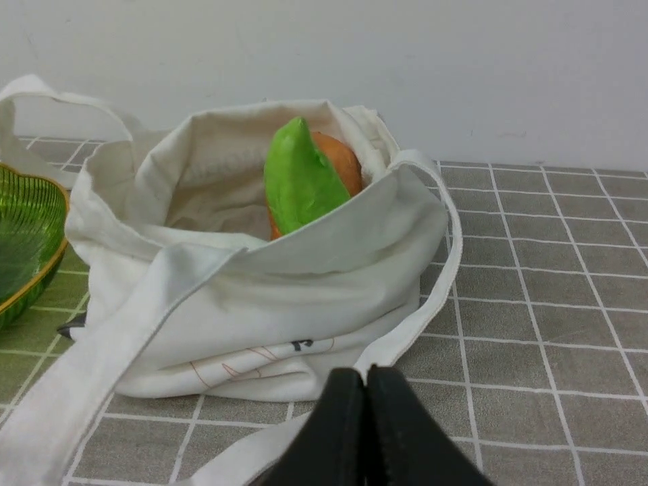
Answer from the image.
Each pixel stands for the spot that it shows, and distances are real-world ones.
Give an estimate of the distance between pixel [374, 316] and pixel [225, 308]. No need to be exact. About 82 millimeters apart.
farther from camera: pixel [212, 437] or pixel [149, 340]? Pixel [212, 437] is deeper.
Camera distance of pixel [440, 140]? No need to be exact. 580 millimeters or so.
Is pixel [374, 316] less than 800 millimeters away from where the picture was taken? Yes
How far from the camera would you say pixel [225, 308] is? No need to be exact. Its depth is about 290 millimeters.
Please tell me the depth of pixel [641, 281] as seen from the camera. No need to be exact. 439 millimeters.
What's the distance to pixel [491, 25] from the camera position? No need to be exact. I'd estimate 510 millimeters.
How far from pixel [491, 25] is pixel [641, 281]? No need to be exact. The distance is about 237 millimeters.
